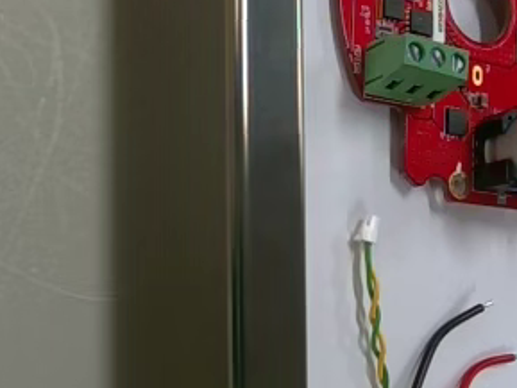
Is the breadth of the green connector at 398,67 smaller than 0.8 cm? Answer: no
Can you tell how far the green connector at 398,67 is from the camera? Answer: Depth: 5.4 in.
